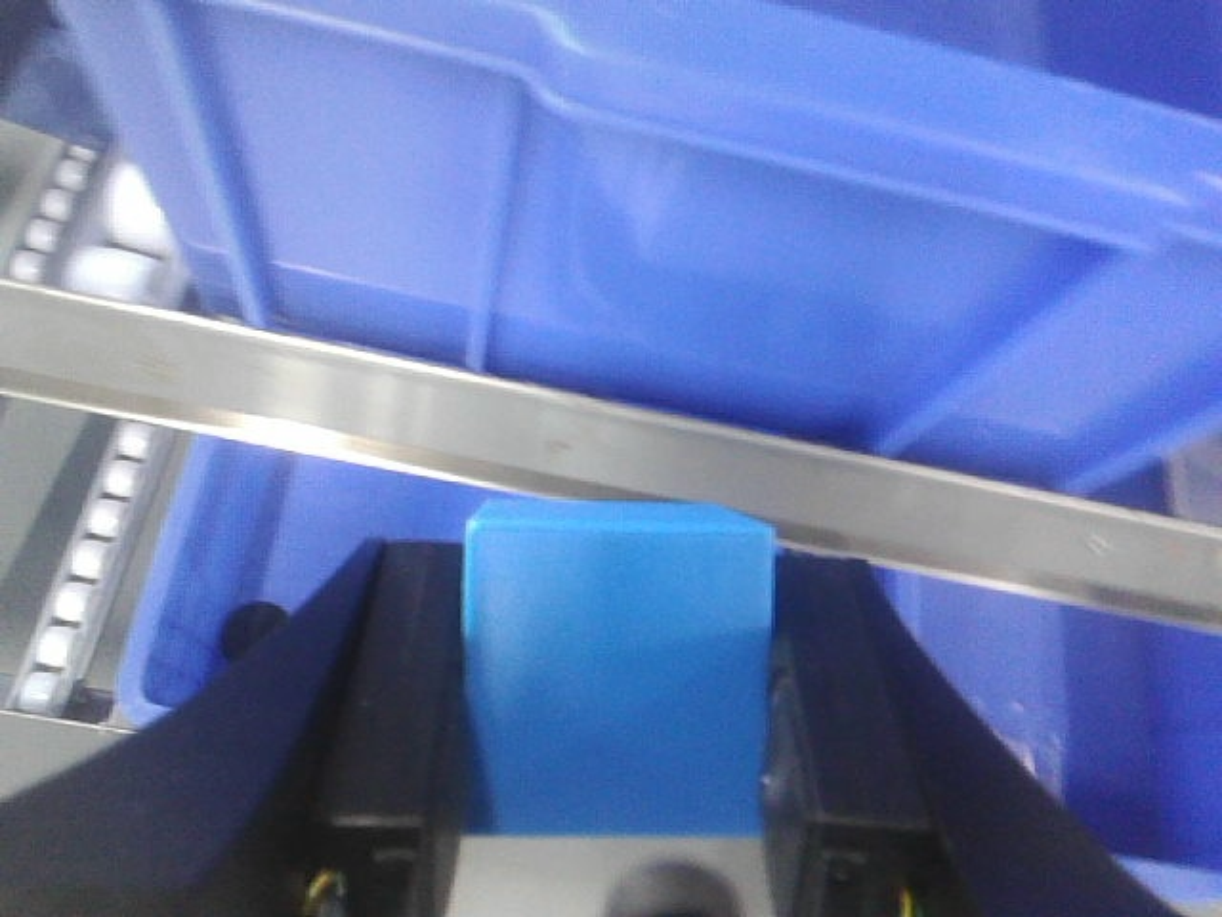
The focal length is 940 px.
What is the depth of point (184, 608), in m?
0.629
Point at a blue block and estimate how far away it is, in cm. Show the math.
Pixel: (617, 619)
Edge pixels: (469, 666), (765, 671)
Size in pixels = √((765 - 469)² + (671 - 666)²) = 296 px
Actual size ≈ 3.1 cm
Distance = focal length × actual size / size in pixels = 940 × 3.1 / 296 = 9.8 cm
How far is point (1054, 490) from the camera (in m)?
0.336
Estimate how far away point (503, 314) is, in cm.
25.4
